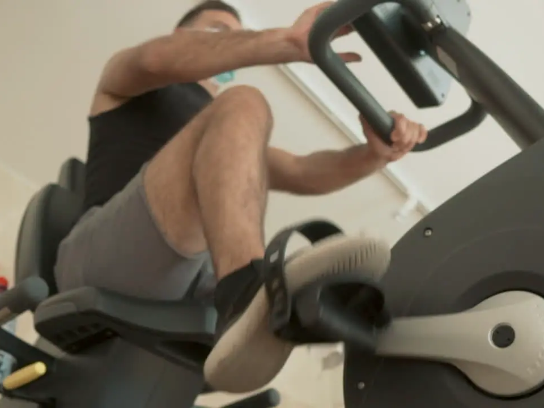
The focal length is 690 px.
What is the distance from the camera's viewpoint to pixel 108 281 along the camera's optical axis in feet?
3.39

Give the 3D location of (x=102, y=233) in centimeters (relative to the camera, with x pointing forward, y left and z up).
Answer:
(107, 26, -5)

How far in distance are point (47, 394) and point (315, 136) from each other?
126 cm

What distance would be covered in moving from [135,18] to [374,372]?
4.82ft

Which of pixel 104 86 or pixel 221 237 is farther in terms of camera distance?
pixel 104 86

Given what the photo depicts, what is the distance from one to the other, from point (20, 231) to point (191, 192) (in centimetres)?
37

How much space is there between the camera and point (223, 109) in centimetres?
100

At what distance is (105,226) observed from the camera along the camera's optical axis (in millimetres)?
1067

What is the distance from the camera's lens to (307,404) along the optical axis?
8.54 feet

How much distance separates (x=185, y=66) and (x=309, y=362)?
179 centimetres

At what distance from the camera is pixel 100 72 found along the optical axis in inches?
81.3

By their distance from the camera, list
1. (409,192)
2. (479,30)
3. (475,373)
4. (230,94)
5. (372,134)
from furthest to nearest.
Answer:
1. (409,192)
2. (479,30)
3. (372,134)
4. (230,94)
5. (475,373)

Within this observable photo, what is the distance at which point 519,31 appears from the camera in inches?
67.9

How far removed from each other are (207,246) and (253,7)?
3.17 ft

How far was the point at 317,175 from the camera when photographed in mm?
1558

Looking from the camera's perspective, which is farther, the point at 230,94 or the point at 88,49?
the point at 88,49

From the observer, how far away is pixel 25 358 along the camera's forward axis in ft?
3.55

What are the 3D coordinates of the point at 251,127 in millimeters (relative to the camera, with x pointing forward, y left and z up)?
(978, 28, 108)

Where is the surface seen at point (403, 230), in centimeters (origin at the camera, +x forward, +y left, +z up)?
(246, -47, -10)

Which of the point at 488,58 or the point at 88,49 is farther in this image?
the point at 88,49

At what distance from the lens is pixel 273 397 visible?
1.19 metres

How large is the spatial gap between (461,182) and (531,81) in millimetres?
457

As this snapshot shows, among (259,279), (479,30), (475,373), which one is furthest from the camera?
(479,30)
